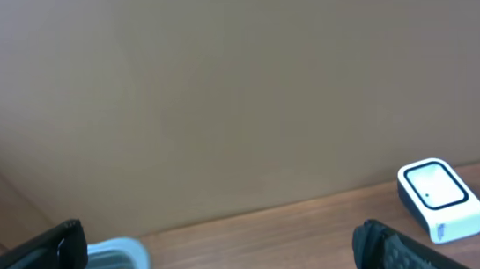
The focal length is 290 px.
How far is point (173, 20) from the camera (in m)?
0.461
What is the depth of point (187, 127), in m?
0.573
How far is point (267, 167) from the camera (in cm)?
62.5
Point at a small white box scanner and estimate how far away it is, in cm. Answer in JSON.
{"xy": [438, 198], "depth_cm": 49.6}
